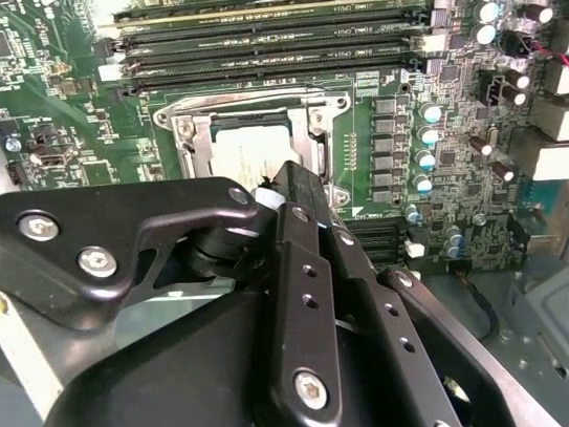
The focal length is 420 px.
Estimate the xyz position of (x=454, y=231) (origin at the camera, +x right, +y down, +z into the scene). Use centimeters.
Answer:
(10.2, 1.1, 25.5)

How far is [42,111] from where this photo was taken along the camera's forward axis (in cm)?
21.5

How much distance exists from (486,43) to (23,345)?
210 millimetres

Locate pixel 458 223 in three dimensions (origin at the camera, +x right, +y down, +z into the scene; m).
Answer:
(0.104, 0.006, 0.254)

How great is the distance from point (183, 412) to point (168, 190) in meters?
0.055

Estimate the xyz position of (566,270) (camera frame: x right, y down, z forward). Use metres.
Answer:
(0.140, 0.028, 0.212)

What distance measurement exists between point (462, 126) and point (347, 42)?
0.077 metres

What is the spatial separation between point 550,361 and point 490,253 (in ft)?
0.263

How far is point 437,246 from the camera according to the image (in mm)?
262

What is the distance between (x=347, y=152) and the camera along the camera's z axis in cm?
22.9

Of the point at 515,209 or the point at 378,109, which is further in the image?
the point at 515,209

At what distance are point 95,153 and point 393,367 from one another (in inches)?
8.13

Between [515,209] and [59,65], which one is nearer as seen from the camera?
[59,65]

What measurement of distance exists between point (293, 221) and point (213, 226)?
24 mm

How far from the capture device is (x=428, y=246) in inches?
10.20

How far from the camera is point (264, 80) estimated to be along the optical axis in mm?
207

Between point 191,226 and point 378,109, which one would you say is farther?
point 378,109

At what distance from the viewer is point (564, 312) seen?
199 mm

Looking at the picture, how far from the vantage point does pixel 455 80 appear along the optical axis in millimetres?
209

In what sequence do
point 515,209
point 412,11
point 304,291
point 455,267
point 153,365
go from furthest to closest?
point 455,267 → point 515,209 → point 412,11 → point 304,291 → point 153,365

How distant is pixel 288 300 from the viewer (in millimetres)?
79

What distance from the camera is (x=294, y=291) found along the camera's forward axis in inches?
3.27

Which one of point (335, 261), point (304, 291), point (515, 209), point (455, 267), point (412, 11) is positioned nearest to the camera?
point (304, 291)
